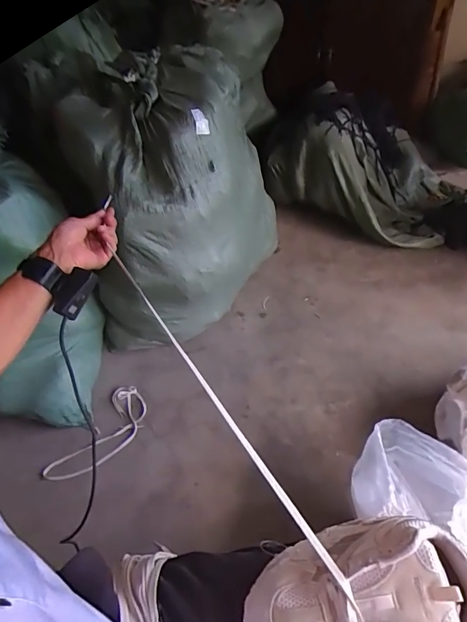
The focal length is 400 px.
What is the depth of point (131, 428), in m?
1.103
